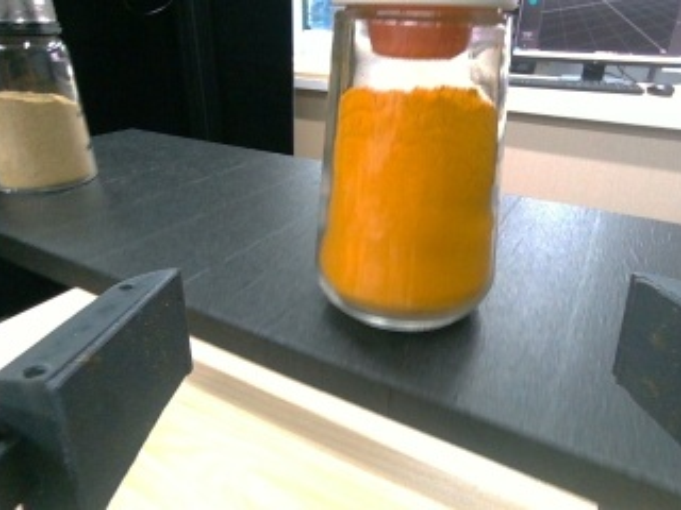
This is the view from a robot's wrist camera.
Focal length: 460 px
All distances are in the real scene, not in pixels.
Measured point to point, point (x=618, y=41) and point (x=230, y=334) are 208.3 cm apart.
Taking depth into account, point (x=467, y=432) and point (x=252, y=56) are 169.8 cm apart.
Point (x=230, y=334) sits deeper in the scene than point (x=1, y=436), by 11.3 cm.
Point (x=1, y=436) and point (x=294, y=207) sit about 23.3 cm from each other.
